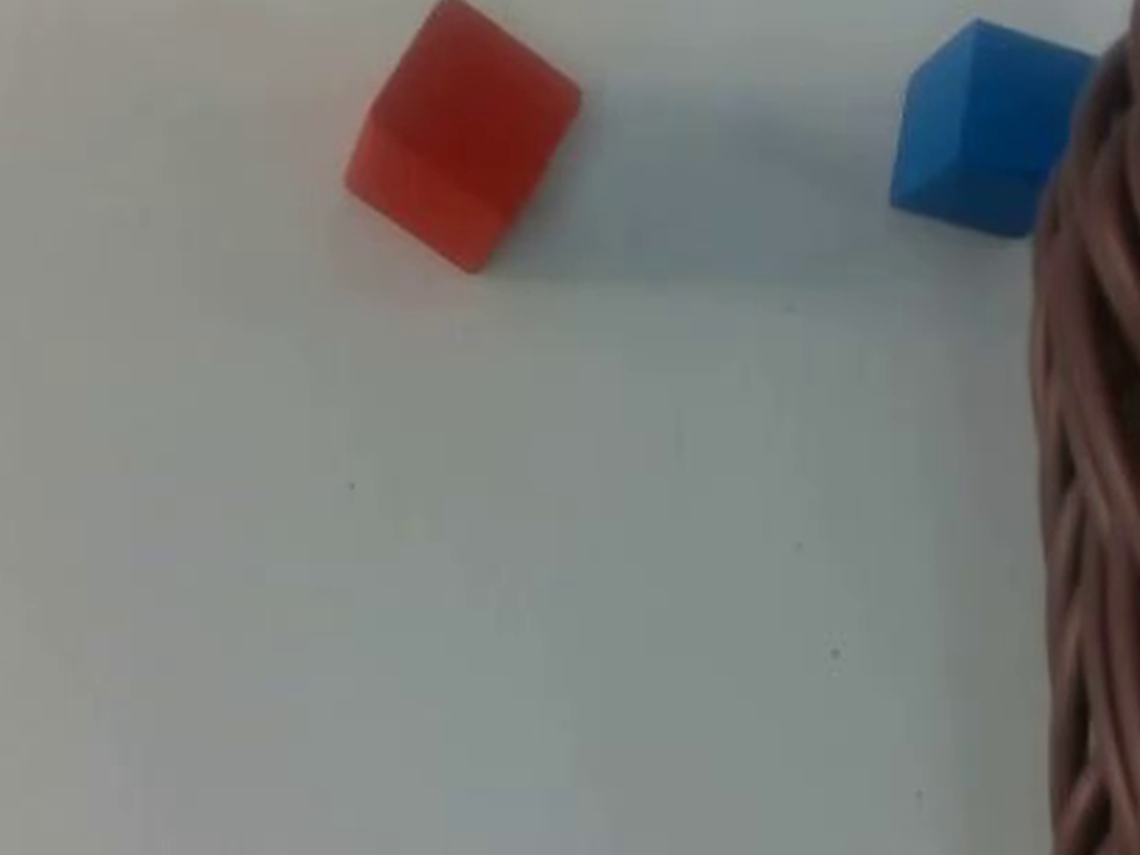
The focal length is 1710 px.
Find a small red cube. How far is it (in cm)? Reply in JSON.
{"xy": [462, 129], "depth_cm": 29.2}
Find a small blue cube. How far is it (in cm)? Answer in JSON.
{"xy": [993, 124], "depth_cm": 32.7}
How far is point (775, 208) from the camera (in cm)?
34.3
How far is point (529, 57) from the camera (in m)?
0.298
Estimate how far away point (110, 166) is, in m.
0.301
